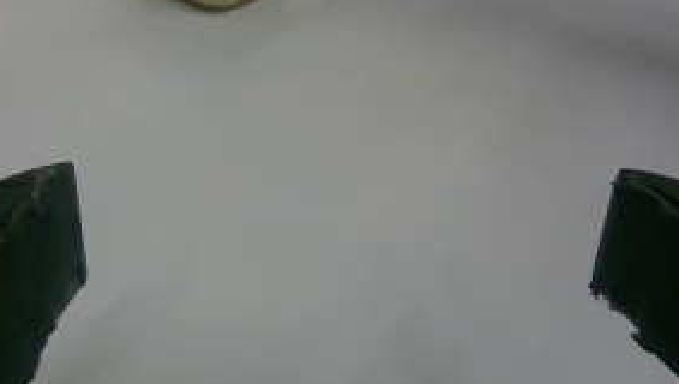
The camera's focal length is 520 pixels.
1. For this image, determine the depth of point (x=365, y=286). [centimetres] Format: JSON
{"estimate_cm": 19.7}
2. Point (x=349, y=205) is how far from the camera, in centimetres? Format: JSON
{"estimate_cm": 22.6}
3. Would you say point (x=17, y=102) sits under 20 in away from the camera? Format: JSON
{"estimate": true}
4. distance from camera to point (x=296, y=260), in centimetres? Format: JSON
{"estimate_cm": 20.1}
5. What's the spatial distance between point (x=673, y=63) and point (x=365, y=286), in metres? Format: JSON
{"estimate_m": 0.292}
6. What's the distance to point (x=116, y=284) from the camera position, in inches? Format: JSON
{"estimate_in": 7.1}
